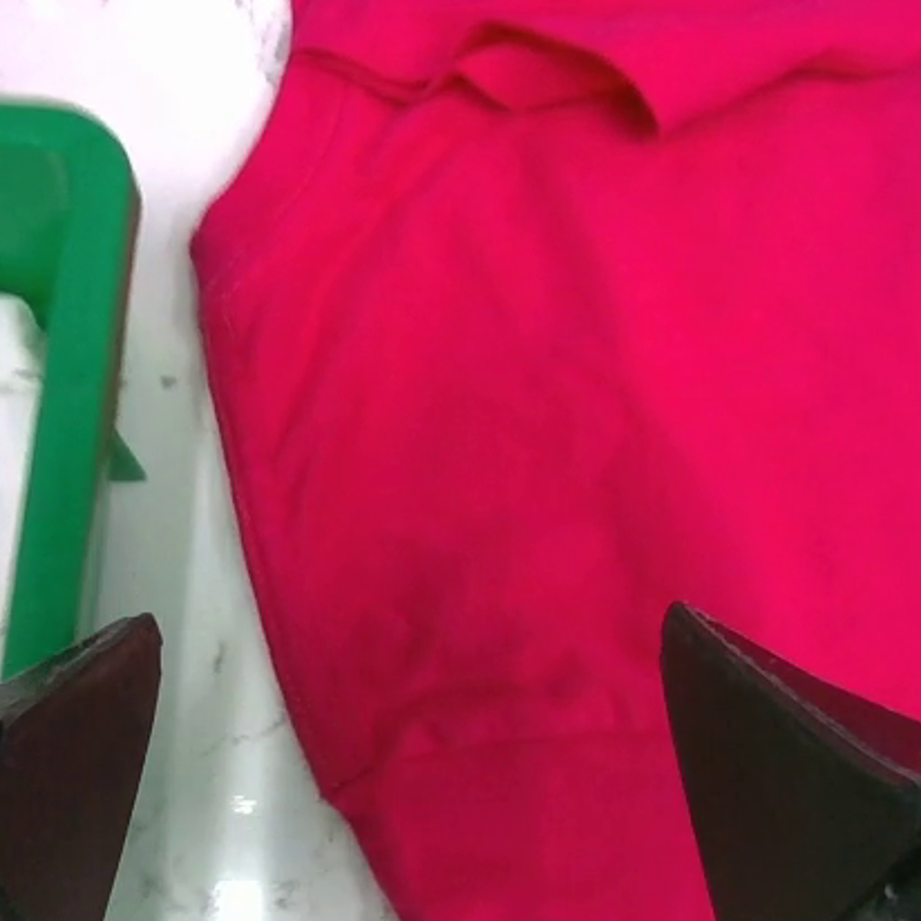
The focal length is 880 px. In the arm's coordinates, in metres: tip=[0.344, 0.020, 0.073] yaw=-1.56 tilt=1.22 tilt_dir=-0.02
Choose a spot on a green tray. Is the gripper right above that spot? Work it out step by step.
Green tray: pixel (5, 197)
Spot straight below the gripper: (395, 690)
Gap right in the picture ≈ -0.085 m
Gap up in the picture ≈ 0.096 m
Picture right, in the arm's axes = (cos(yaw), sin(yaw)) = (cos(-1.56), sin(-1.56)) = (0.011, -1.000)
Picture up, in the arm's axes = (-sin(yaw), cos(yaw)) = (1.000, 0.011)
Move = gap right * picture right + gap up * picture up = -0.085 * (0.011, -1.000) + 0.096 * (1.000, 0.011) = (0.095, 0.086) m
Goal = tip + move = (0.344, 0.020) + (0.095, 0.086) = (0.439, 0.106) m
Distance to move = sqrt(0.095^2 + 0.086^2) = 0.128 m
Lined up (within 0.02 m)? 0.128 >= 0.02, so no
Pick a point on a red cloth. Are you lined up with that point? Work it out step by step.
Red cloth: pixel (620, 300)
Spot straight below the gripper: (395, 690)
Gap right in the picture ≈ 0.061 m
Gap up in the picture ≈ 0.104 m
Picture right, in the arm's axes = (cos(yaw), sin(yaw)) = (cos(-1.56), sin(-1.56)) = (0.011, -1.000)
Picture up, in the arm's axes = (-sin(yaw), cos(yaw)) = (1.000, 0.011)
Move = gap right * picture right + gap up * picture up = 0.061 * (0.011, -1.000) + 0.104 * (1.000, 0.011) = (0.105, -0.060) m
Goal = tip + move = (0.344, 0.020) + (0.105, -0.060) = (0.449, -0.040) m
Distance to move = sqrt(0.105^2 + (-0.060)^2) = 0.121 m
Lined up (within 0.02 m)? 0.121 >= 0.02, so no
